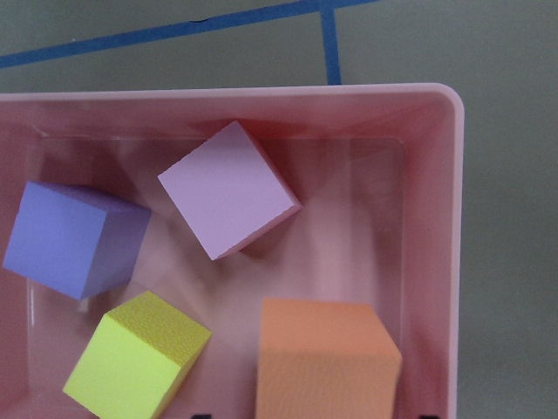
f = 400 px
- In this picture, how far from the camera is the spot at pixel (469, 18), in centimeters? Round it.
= 28
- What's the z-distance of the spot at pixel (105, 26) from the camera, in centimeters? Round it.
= 32
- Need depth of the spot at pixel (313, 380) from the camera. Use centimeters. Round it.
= 19
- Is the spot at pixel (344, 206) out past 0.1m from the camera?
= Yes.
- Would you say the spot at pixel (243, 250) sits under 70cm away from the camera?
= Yes.
